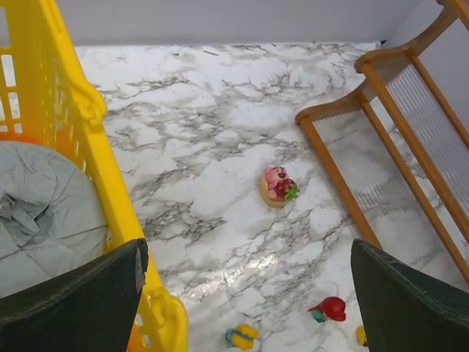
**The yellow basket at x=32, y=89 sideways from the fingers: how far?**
Probably 23.1 cm to the left.

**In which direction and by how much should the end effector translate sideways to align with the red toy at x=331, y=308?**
Roughly 10.2 cm to the right for the red toy at x=331, y=308.

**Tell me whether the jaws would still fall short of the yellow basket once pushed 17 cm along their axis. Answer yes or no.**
yes

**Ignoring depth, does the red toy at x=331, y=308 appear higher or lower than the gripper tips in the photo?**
The red toy at x=331, y=308 is lower in the photo.

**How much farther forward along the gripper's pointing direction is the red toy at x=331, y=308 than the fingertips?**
About 12.7 cm, forward only.

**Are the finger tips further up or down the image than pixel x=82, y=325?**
In the image, the finger tips appear further up.

